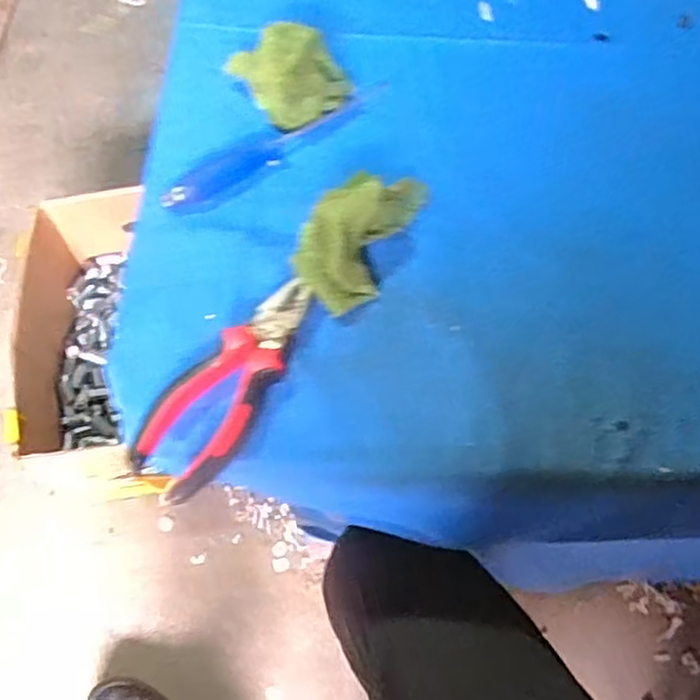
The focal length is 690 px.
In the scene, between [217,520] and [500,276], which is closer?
[500,276]

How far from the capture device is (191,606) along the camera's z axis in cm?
97.2

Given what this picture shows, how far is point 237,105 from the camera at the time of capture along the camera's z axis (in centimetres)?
53.0

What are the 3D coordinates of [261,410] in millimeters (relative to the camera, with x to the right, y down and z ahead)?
(-53, 36, 411)

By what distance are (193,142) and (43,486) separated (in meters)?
0.750

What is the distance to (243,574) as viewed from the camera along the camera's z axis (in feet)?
3.232

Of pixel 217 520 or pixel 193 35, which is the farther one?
pixel 217 520

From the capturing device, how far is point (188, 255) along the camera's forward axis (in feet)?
1.536

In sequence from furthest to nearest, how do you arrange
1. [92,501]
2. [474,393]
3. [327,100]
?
[92,501] → [327,100] → [474,393]

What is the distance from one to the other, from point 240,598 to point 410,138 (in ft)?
2.351

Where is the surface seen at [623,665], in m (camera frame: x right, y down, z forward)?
(0.357, 0.412, 0.902)

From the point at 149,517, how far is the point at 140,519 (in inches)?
0.54

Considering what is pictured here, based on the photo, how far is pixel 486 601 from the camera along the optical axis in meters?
0.521

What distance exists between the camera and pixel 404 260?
0.460 metres

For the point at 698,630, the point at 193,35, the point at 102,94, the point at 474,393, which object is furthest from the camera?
the point at 102,94

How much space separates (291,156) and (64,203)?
679 mm

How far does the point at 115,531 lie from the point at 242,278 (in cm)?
70.5

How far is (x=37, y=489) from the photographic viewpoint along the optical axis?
107.0 cm

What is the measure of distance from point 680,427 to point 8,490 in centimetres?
100.7

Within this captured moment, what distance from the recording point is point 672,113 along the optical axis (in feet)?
1.721

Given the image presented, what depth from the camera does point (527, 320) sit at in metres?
0.444

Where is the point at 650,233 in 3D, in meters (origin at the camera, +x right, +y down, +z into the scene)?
(0.206, -0.080, 0.478)
